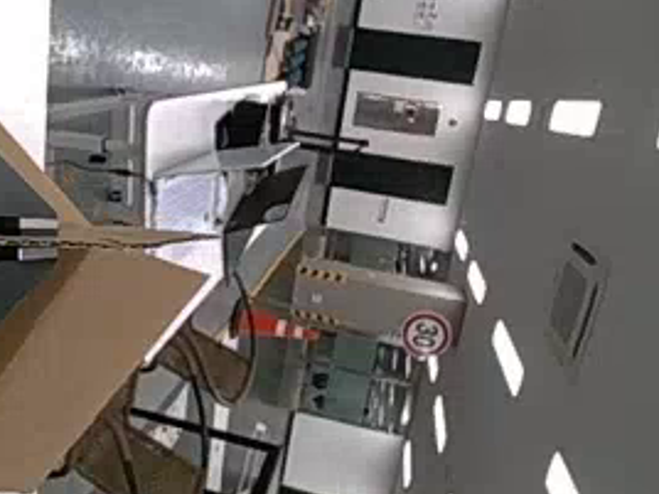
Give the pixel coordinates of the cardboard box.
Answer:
(33,362)

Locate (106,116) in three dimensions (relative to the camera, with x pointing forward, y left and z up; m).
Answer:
(1.884, 0.825, 0.484)

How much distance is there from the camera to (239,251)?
1.83 m

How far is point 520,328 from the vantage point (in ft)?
17.24

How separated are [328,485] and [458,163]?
7.01 metres

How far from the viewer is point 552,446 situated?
401.5 cm

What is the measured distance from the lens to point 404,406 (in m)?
11.37

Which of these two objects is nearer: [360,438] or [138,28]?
[138,28]

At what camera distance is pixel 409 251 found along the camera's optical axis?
415.23 inches

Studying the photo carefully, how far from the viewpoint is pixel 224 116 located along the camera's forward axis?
145.3 centimetres

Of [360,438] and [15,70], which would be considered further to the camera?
[360,438]

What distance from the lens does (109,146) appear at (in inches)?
45.03

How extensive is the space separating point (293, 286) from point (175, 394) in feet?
15.96

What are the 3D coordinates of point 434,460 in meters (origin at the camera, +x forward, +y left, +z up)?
(8.064, -1.506, -3.148)

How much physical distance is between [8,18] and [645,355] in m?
3.34

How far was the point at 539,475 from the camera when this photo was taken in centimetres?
411.0

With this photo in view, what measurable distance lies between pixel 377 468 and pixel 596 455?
8.48 metres

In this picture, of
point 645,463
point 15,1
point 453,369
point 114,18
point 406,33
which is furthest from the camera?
point 406,33
